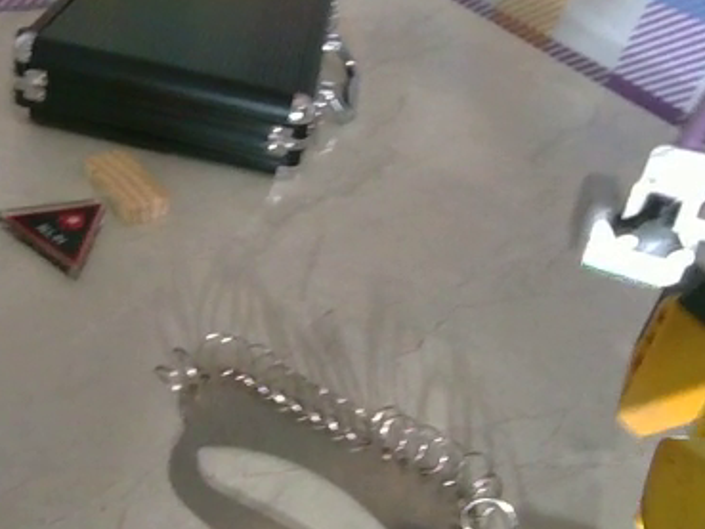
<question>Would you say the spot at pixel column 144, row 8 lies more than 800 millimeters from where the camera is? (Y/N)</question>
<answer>N</answer>
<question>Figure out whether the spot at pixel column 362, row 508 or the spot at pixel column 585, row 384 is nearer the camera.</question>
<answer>the spot at pixel column 362, row 508</answer>
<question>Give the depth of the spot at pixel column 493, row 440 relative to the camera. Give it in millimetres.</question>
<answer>403 millimeters</answer>
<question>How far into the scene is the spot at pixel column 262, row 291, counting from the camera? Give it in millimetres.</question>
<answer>440 millimeters</answer>
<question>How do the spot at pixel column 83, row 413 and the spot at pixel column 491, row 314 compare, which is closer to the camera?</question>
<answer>the spot at pixel column 83, row 413</answer>
